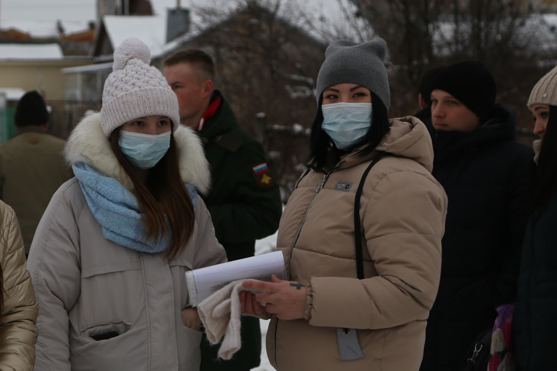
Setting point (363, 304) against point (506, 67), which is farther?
point (506, 67)

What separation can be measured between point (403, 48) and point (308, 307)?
9770mm

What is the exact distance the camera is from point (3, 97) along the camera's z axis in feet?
74.0

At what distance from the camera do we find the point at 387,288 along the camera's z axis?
2.43 m

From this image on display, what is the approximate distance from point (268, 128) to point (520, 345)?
8.20m

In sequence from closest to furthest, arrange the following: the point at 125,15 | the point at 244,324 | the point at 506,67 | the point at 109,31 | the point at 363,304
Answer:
1. the point at 363,304
2. the point at 244,324
3. the point at 506,67
4. the point at 109,31
5. the point at 125,15

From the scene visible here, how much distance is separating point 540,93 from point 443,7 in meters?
8.69

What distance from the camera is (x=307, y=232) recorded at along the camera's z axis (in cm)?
266

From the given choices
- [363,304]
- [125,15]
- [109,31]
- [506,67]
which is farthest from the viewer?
[125,15]

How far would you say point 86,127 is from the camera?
277cm

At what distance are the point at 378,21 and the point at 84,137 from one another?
9.69 meters

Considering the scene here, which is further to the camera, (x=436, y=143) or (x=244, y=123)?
(x=244, y=123)

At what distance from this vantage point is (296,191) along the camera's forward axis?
2.91 m

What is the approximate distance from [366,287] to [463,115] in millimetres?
1376

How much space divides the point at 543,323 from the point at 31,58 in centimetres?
4870

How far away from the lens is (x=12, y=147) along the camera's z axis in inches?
212

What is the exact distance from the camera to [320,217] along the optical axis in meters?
2.63

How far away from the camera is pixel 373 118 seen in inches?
107

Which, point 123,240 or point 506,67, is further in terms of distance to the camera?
point 506,67

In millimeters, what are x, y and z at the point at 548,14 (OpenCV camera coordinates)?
(4251, -2701, 13010)

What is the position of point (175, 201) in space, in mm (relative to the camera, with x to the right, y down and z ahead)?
(-361, 58, 2768)

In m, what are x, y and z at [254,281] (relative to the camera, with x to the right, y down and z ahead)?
(-0.08, 0.29, 2.44)

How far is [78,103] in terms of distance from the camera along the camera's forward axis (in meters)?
20.7
